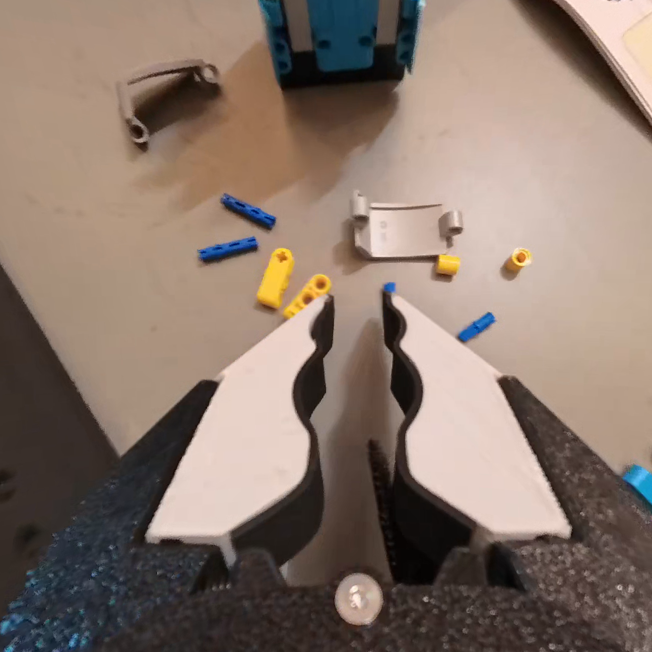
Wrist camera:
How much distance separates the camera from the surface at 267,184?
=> 7 inches
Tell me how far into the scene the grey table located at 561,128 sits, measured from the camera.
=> 7 inches
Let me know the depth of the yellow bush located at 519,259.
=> 6 inches
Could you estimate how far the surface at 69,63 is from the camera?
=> 8 inches
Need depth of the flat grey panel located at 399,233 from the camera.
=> 7 inches
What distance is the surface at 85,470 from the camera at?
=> 6 inches
